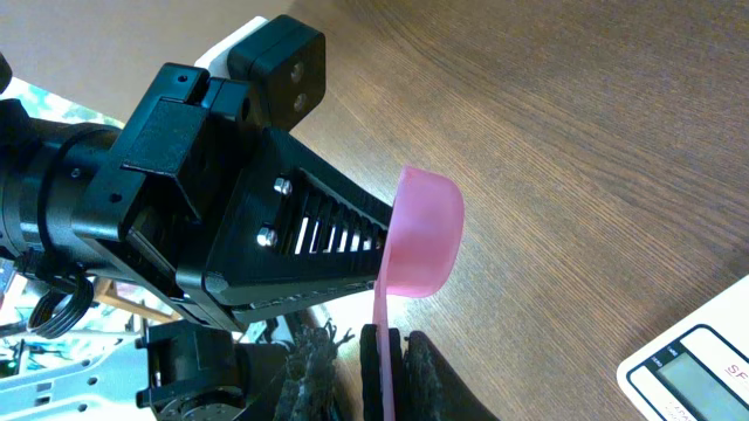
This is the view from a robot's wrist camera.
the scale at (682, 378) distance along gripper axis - 8.4 centimeters
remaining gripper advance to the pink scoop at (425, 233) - 4.0 centimeters
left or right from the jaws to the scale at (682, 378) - right
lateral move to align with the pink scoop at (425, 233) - 1.8 centimeters to the right
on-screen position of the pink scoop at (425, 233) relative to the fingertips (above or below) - above
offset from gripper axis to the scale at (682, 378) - 17.7 centimeters to the right and 10.5 centimeters down
